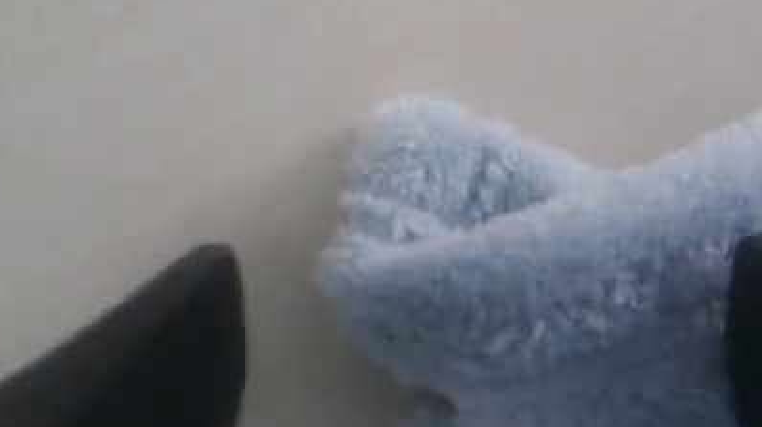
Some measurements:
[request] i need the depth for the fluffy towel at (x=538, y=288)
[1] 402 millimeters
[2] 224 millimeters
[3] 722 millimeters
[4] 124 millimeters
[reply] 4
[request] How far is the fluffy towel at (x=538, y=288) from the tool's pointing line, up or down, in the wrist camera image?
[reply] 5 millimeters up
